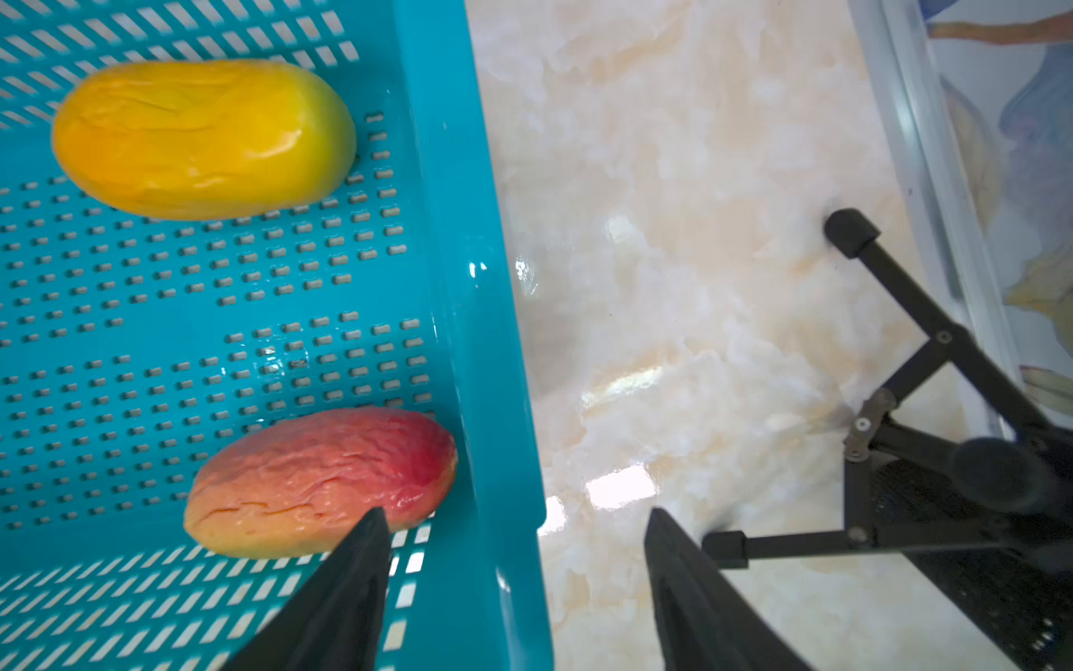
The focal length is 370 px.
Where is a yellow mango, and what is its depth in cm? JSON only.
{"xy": [204, 140], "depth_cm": 13.9}
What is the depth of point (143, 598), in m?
0.161
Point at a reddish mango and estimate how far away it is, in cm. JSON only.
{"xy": [319, 481], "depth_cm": 14.3}
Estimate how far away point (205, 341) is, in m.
0.193
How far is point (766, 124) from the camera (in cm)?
18.8
